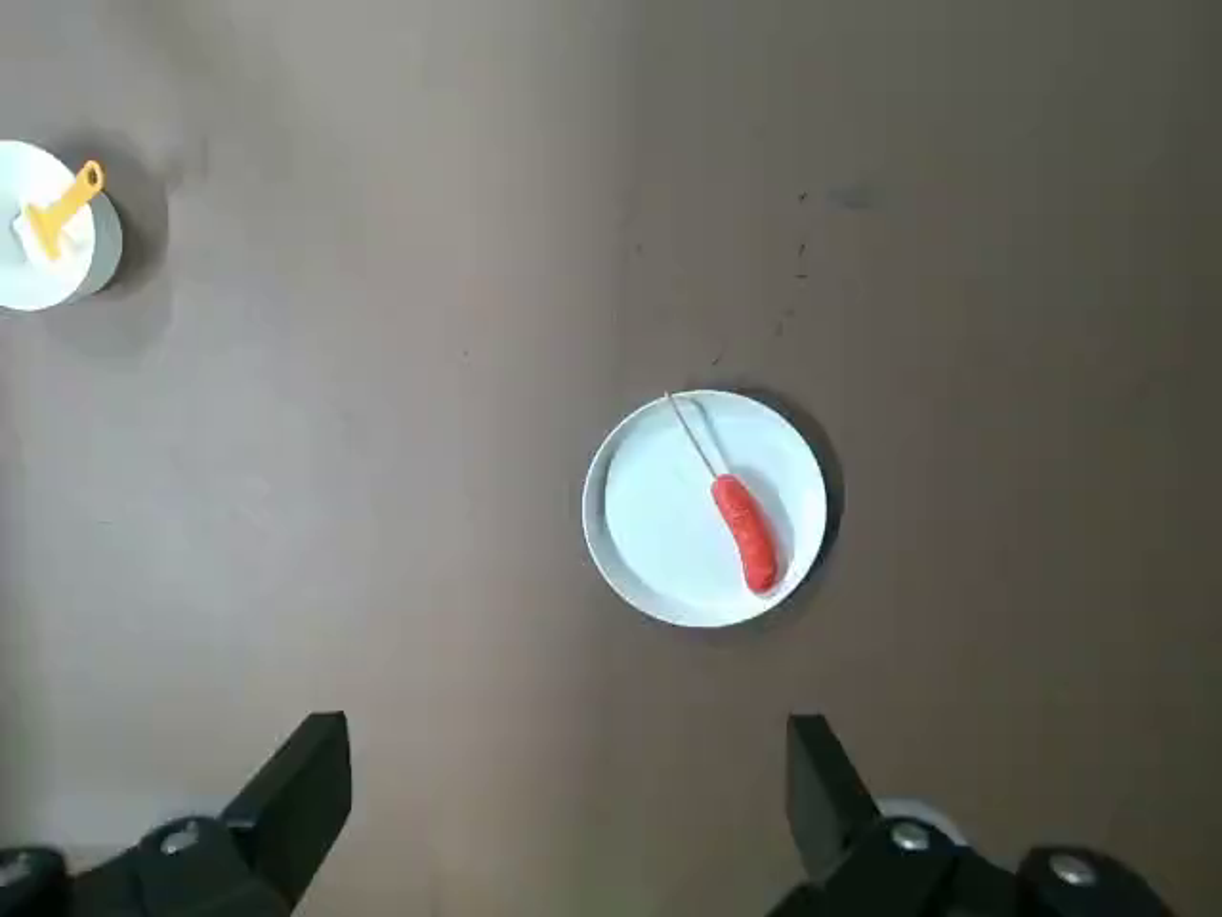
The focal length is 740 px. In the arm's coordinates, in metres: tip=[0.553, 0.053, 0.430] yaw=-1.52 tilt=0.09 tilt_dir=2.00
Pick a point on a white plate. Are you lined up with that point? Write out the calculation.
White plate: at (659, 539)
Where the gripper would land: (649, 452)
Gap right in the picture ≈ 0.008 m
Gap up in the picture ≈ -0.068 m
Picture right, in the arm's axes = (cos(yaw), sin(yaw)) = (cos(-1.52), sin(-1.52)) = (0.051, -0.999)
Picture up, in the arm's axes = (-sin(yaw), cos(yaw)) = (0.999, 0.051)
Move = gap right × picture right + gap up × picture up = 0.008 × (0.051, -0.999) + (-0.068) × (0.999, 0.051) = (-0.068, -0.011) m
New position = tip + move = (0.553, 0.053) + (-0.068, -0.011) = (0.485, 0.042) m
Length of the move = √((-0.068)² + (-0.011)²) = 0.069 m
Lined up (within 0.02 m)? 0.069 ≥ 0.02, so no
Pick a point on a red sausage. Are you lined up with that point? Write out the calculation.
Red sausage: at (739, 511)
Where the gripper would land: (649, 452)
Gap right in the picture ≈ 0.067 m
Gap up in the picture ≈ -0.040 m
Picture right, in the arm's axes = (cos(yaw), sin(yaw)) = (cos(-1.52), sin(-1.52)) = (0.051, -0.999)
Picture up, in the arm's axes = (-sin(yaw), cos(yaw)) = (0.999, 0.051)
Move = gap right × picture right + gap up × picture up = 0.067 × (0.051, -0.999) + (-0.040) × (0.999, 0.051) = (-0.037, -0.069) m
New position = tip + move = (0.553, 0.053) + (-0.037, -0.069) = (0.516, -0.016) m
Length of the move = √((-0.037)² + (-0.069)²) = 0.078 m
Lined up (within 0.02 m)? 0.078 ≥ 0.02, so no
